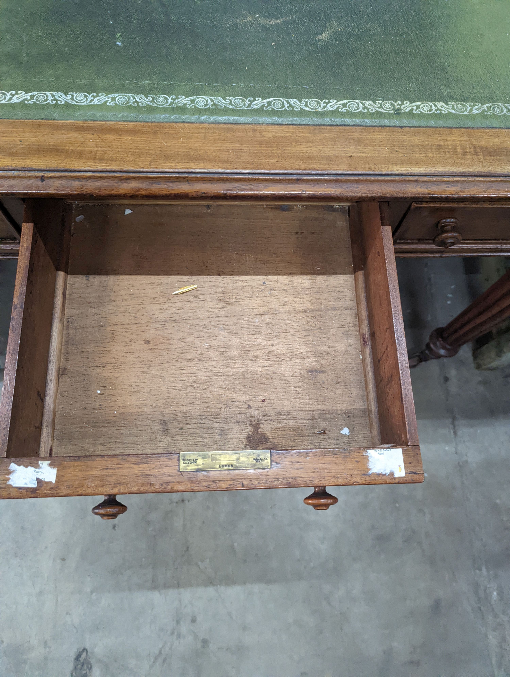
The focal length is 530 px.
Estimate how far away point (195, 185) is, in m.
0.658
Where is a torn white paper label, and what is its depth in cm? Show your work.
Position in the image: (31, 474)
Edge pixels: (9, 477), (56, 472)
Span in pixels = √((56 - 9)² + (477 - 472)²) = 47 px
Actual span ≈ 5.3 cm
Depth = focal length × actual span / span in pixels = 530 × 5.3 / 47 = 59.8 cm
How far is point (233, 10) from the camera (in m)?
0.780
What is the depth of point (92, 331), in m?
0.769
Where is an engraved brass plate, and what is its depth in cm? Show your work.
Position in the image: (225, 460)
Edge pixels: (179, 462), (270, 459)
Span in pixels = √((270 - 179)² + (462 - 459)²) = 91 px
Actual span ≈ 10.5 cm
Depth = focal length × actual span / span in pixels = 530 × 10.5 / 91 = 61.2 cm
